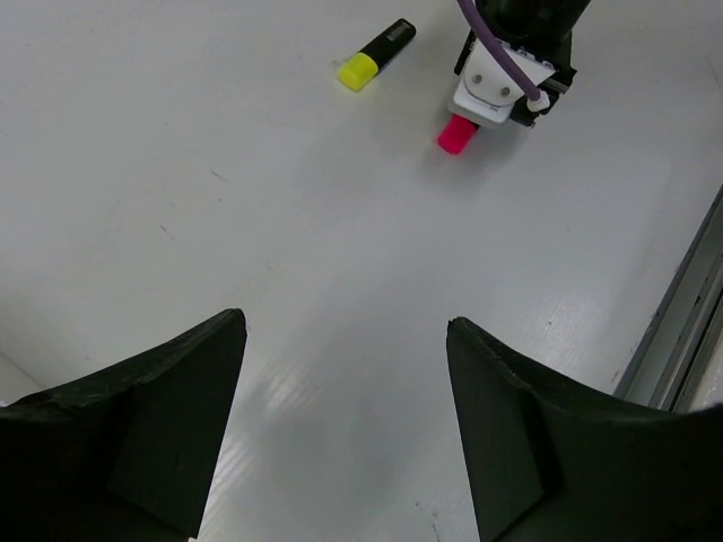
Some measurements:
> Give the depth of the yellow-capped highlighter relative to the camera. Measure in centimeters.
42.5 cm
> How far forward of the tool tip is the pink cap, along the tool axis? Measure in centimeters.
28.5 cm
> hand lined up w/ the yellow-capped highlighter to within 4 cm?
No
